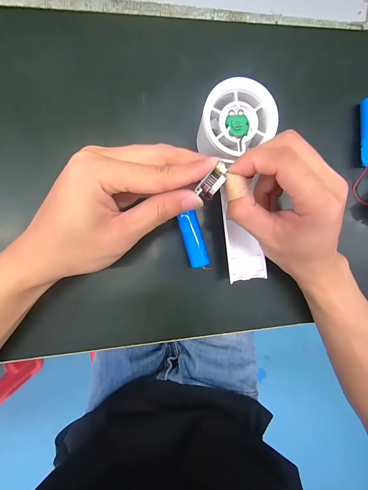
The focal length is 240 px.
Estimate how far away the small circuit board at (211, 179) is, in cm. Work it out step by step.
Edges: (225, 165), (199, 197)
Physical size ~ 2.9 cm
Size in pixels = sqrt((225 - 199)**2 + (197 - 165)**2) = 41 px
Depth = focal length * physical size / size in pixels = 240 * 2.9 / 41 = 17.0 cm
